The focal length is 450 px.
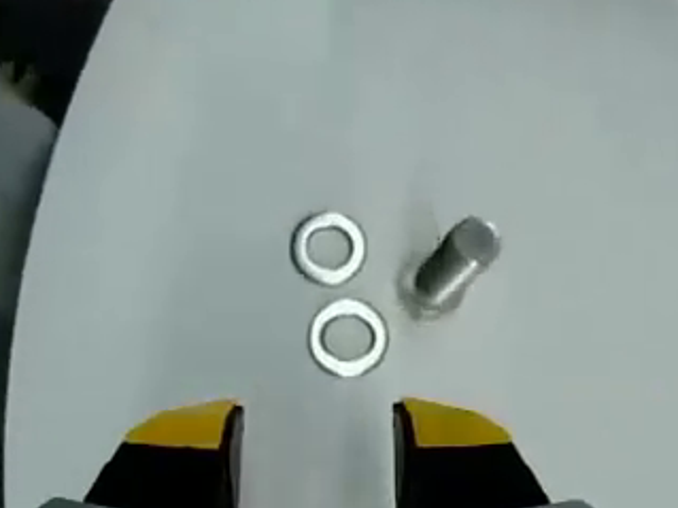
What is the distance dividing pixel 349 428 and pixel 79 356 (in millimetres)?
133

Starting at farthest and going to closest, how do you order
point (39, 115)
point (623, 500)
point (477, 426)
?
point (39, 115) → point (623, 500) → point (477, 426)

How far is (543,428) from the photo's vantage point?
0.196m

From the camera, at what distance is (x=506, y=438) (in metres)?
0.090

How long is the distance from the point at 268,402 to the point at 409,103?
182 millimetres

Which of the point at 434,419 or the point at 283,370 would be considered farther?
the point at 283,370

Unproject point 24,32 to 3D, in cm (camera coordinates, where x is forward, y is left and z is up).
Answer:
(56.8, 54.1, 37.0)

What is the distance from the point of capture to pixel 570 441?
194 millimetres

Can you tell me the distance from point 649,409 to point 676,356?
0.128 ft

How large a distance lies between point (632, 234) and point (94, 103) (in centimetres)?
34.5

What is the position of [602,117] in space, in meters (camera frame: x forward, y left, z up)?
(0.265, -0.186, 0.088)

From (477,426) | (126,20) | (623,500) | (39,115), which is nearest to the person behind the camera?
(477,426)

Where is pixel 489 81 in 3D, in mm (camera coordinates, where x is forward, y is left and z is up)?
(266, -100, 109)

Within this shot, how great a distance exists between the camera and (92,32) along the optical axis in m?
0.586

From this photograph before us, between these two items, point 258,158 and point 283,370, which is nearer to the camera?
point 283,370

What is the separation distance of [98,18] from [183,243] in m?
0.601

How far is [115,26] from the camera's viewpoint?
0.873 ft

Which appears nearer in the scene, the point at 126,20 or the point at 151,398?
the point at 151,398

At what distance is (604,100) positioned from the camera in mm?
271

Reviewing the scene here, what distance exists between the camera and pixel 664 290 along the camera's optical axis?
0.737 ft

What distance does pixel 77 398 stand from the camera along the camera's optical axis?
7.25 inches

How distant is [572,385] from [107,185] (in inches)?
10.61

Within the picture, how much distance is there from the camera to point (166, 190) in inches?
8.84
